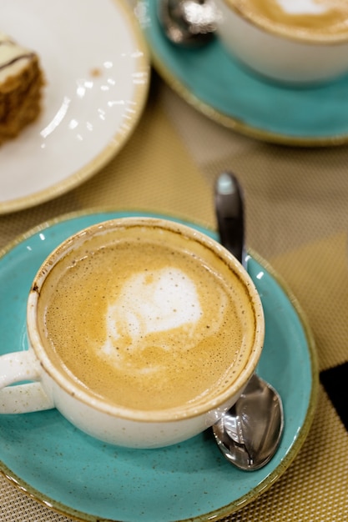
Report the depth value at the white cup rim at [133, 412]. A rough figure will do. 35 centimeters.
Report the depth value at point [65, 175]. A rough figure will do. 46 centimeters.
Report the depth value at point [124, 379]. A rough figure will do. 38 centimeters.
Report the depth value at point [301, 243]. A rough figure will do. 48 centimeters.
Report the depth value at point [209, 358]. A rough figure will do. 39 centimeters.
